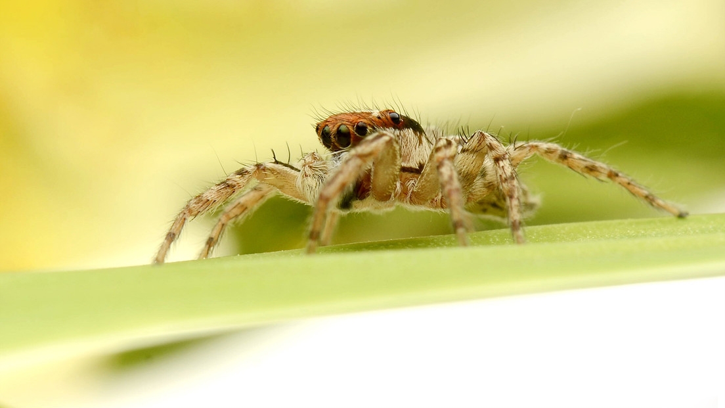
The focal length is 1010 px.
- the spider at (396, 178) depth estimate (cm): 2.9
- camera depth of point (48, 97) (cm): 3.2
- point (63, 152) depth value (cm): 3.2
